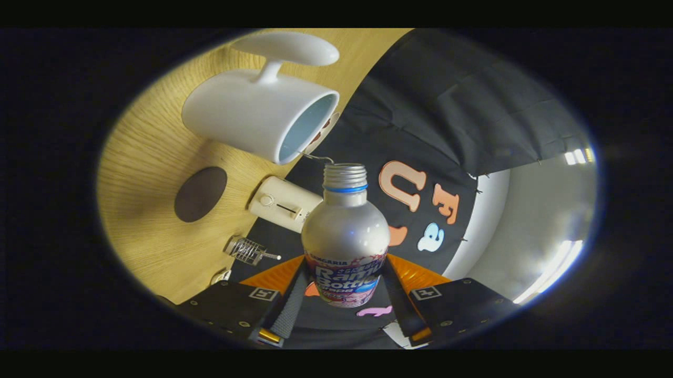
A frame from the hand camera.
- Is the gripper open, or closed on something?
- Closed on something
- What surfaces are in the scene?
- A light wood-grain surface on the left and a black cloth on the right.
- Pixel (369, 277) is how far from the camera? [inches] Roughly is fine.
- 5 in
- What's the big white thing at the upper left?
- It's a white mug lying on its side, with a pale blue inside.
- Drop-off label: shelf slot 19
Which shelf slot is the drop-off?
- Slot 19
